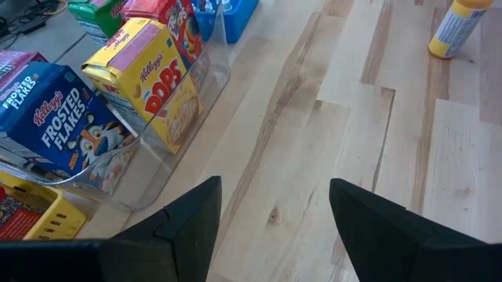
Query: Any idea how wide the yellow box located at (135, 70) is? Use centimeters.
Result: 7.8 centimeters.
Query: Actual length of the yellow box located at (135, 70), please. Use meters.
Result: 0.123 meters.
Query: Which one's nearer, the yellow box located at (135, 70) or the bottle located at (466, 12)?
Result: The yellow box.
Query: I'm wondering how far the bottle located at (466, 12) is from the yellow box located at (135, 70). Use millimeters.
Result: 348 millimeters.
